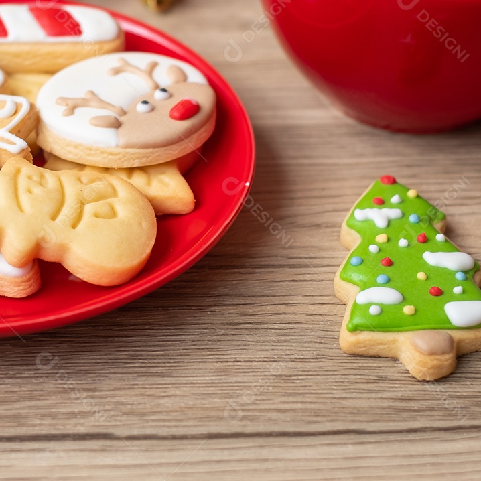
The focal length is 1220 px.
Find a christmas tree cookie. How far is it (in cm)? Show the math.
Location: (410, 285)
Opposite edges: (363, 195), (453, 369)
Span in pixels = sqrt((453 - 363)^2 + (369 - 195)^2) = 196 px
Actual span: about 5.5 cm
Depth = focal length * actual span / span in pixels = 1220 * 5.5 / 196 = 34.2 cm
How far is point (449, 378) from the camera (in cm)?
33.4
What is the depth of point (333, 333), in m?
0.343
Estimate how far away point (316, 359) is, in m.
0.337
